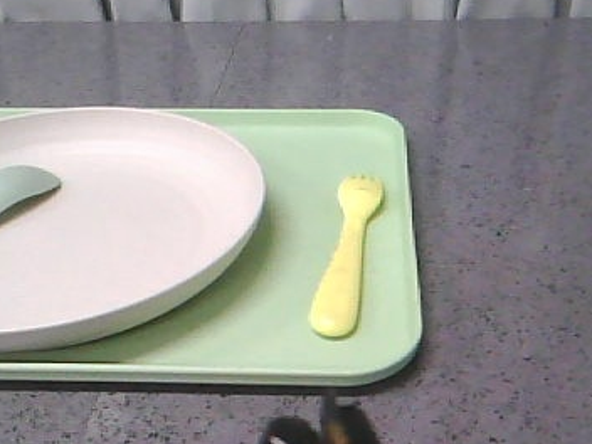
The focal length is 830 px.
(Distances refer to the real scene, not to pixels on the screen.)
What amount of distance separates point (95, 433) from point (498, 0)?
0.567 meters

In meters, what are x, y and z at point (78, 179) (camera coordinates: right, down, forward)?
(-0.132, -0.026, 0.504)

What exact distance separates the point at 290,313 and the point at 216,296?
0.130 feet

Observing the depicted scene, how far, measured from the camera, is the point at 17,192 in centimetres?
47.1

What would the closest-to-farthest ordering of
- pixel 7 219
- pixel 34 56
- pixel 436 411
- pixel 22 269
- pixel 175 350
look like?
pixel 436 411, pixel 175 350, pixel 22 269, pixel 7 219, pixel 34 56

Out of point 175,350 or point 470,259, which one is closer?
point 175,350

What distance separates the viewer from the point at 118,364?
36.7 cm

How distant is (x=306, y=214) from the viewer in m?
0.472

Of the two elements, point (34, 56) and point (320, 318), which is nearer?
point (320, 318)

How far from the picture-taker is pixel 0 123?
1.696 ft

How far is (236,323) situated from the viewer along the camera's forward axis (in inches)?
15.30

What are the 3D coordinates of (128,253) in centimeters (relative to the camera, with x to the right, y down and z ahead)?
(-8.9, 1.7, 44.0)

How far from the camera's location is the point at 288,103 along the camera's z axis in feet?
2.009

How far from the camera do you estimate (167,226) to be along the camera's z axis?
462mm

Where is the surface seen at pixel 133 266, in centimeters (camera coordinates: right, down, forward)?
(-8.4, 2.3, 43.0)

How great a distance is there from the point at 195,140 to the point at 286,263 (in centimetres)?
11.9

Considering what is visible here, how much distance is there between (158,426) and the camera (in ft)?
1.107

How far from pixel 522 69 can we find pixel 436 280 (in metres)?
0.295

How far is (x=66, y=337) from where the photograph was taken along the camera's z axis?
1.151 feet

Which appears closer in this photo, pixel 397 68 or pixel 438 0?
pixel 397 68

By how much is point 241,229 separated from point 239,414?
0.398 feet

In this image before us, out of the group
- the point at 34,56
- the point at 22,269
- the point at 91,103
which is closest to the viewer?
the point at 22,269

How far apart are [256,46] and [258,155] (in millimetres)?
209
